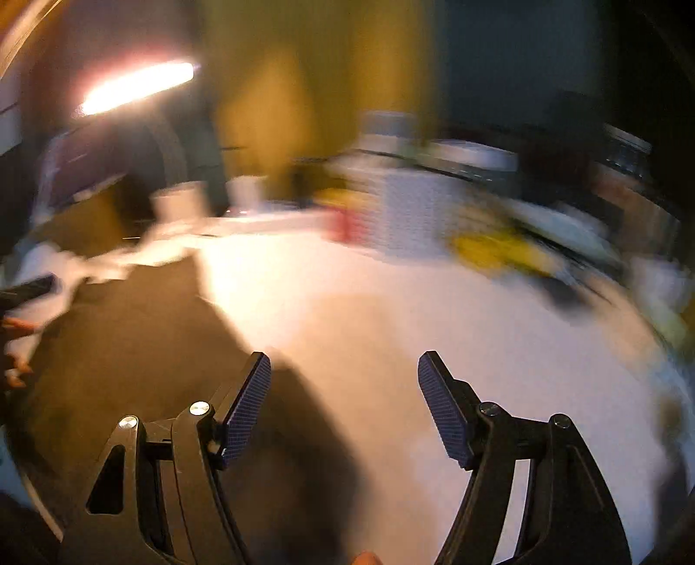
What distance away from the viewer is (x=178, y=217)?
0.47 m

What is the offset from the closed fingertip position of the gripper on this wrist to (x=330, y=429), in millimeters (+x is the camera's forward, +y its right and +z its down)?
(55, -11, 74)

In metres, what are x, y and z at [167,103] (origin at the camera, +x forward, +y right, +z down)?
(0.324, -0.318, -0.327)

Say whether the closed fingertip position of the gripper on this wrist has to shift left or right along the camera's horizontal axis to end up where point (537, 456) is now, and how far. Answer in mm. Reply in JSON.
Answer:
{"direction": "right", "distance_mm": 61}

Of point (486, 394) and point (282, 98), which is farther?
point (282, 98)

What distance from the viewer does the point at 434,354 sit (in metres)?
0.11

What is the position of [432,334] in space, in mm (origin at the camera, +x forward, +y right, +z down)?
(251, 88, 48)

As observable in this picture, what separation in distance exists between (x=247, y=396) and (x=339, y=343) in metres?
0.17

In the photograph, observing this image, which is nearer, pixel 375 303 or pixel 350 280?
pixel 375 303

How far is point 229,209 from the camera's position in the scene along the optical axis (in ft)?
1.64

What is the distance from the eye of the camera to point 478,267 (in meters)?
0.30

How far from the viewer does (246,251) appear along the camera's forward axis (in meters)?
0.39

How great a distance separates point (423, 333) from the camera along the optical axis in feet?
0.83

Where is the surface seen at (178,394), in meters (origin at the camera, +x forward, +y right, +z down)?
(0.194, -0.148, 0.099)

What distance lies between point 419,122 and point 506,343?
28.9 cm

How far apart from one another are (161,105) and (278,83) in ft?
0.80

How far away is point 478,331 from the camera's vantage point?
0.24 meters

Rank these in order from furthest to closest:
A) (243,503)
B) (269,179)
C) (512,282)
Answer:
(269,179) → (512,282) → (243,503)

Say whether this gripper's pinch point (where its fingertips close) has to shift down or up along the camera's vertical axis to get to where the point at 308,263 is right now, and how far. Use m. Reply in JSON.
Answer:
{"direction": "up", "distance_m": 0.065}

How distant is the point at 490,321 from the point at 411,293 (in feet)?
0.32

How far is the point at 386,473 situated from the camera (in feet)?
0.51

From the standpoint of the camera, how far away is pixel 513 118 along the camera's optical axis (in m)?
0.44

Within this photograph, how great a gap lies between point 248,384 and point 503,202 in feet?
1.10

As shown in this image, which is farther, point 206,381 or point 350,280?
point 350,280

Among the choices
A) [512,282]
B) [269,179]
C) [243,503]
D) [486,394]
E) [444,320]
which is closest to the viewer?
[243,503]

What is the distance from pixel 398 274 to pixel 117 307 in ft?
1.27

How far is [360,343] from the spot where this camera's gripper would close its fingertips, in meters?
0.12
